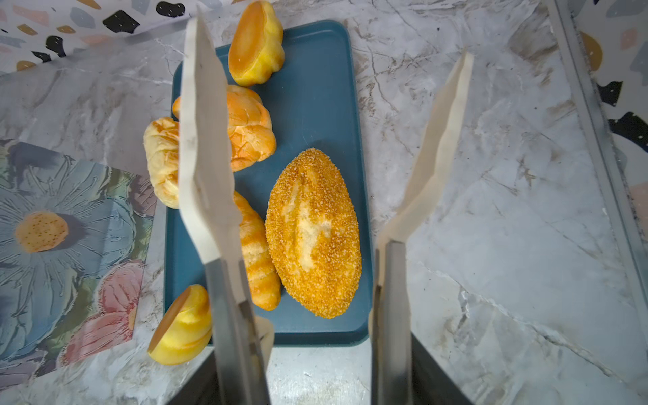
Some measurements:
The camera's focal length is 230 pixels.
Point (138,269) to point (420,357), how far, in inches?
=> 14.7 inches
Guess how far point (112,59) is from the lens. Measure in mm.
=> 399 millimetres
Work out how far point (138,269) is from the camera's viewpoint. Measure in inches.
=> 12.2 inches
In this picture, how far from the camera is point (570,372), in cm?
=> 21.2 centimetres
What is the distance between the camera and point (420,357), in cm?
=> 6.4 centimetres
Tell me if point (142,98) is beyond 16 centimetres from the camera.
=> yes
